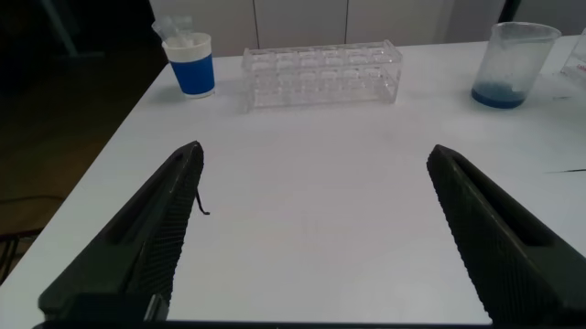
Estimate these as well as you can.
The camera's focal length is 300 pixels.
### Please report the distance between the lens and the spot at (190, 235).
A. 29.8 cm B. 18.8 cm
A

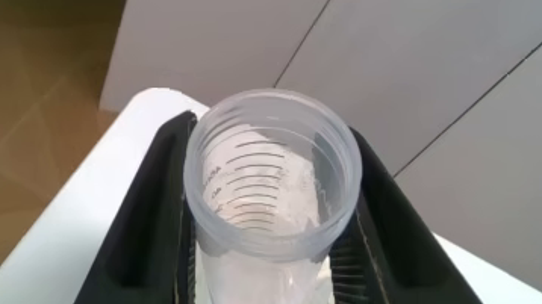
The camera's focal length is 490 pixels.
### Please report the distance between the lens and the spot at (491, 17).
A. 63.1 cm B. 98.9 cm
B

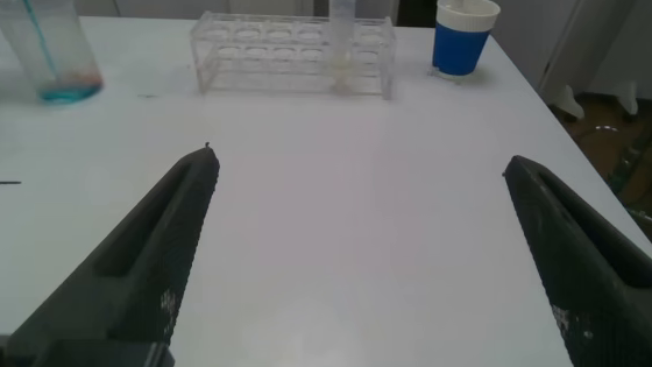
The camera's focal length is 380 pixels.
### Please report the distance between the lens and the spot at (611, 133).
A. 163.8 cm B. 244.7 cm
A

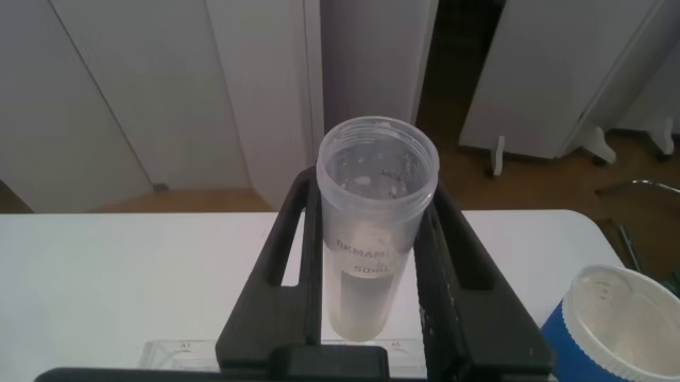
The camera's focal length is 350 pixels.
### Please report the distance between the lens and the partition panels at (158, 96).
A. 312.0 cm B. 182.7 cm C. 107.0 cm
C

